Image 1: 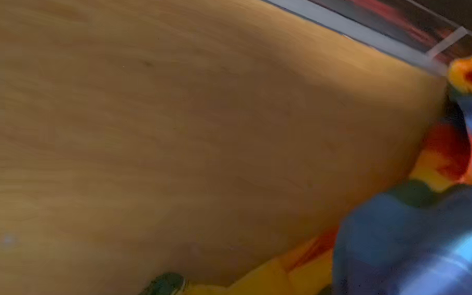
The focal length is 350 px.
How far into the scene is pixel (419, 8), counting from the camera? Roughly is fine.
about 311 millimeters
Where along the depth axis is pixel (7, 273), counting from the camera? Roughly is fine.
about 220 millimeters
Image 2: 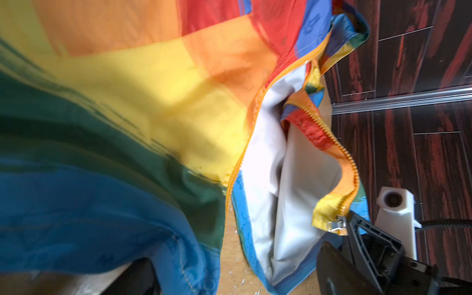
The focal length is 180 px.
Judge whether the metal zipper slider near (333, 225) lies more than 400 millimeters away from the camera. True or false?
false
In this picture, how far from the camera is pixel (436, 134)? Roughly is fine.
about 598 millimeters
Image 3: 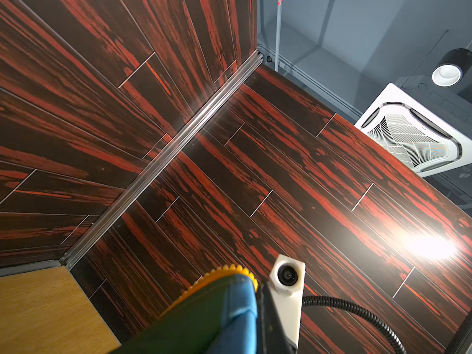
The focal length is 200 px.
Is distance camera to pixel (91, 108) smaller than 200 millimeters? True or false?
false
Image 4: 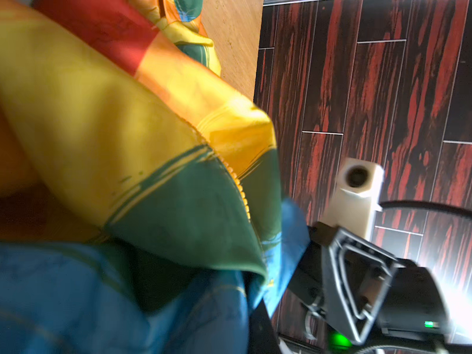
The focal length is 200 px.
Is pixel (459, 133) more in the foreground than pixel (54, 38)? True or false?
false
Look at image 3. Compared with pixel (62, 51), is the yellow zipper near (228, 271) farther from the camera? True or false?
false
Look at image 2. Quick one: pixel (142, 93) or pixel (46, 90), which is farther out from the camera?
pixel (142, 93)
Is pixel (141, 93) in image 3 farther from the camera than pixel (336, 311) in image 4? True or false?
true
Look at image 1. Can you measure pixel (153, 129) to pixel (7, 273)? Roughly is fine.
about 99 millimeters
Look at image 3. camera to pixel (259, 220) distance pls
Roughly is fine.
about 626 millimeters
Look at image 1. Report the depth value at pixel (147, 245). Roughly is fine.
about 235 millimeters
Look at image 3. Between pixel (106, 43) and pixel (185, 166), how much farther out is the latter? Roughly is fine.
about 330 millimeters
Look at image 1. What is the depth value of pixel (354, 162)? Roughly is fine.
about 286 millimeters
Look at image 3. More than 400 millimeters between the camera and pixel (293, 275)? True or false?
false
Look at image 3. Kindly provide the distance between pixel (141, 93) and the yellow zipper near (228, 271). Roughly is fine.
about 525 millimeters
